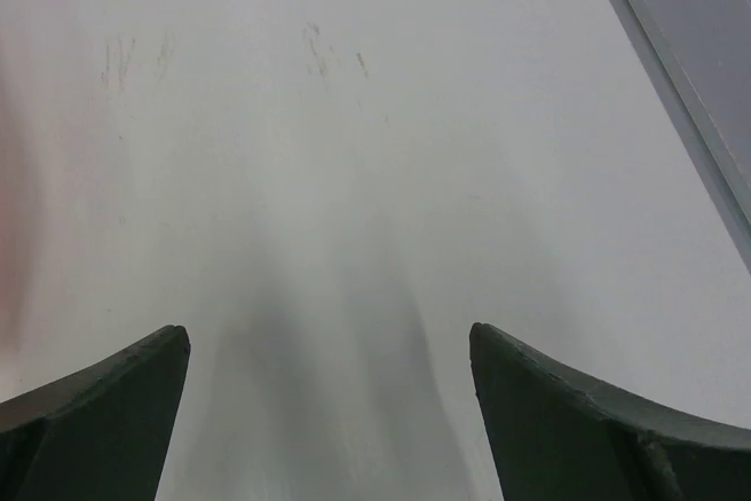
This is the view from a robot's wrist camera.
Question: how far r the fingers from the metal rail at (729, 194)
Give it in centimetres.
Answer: 25.3 cm

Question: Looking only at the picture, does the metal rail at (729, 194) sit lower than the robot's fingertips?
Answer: no

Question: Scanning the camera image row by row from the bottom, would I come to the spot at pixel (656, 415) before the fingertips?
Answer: yes

